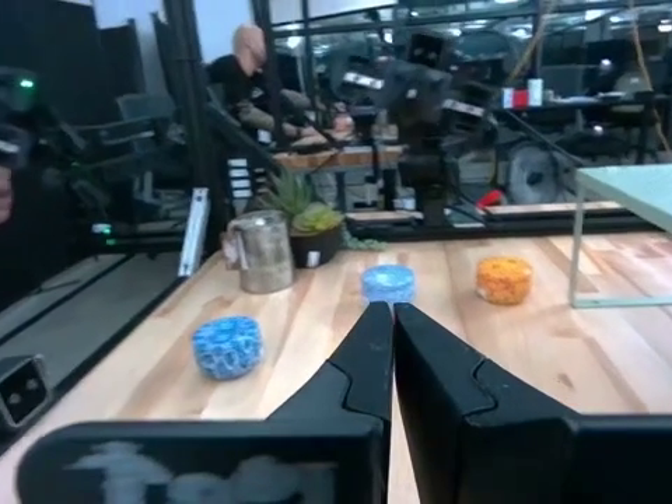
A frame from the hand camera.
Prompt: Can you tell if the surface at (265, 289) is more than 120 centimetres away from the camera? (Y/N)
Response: N

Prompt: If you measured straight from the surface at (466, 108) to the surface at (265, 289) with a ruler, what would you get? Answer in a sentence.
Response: My estimate is 33.8 centimetres.

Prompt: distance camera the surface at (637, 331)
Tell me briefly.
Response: 43.2 centimetres, roughly.

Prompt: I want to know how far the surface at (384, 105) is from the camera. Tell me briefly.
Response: 54.4 centimetres.

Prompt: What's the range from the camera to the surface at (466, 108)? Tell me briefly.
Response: Depth: 54.0 centimetres.

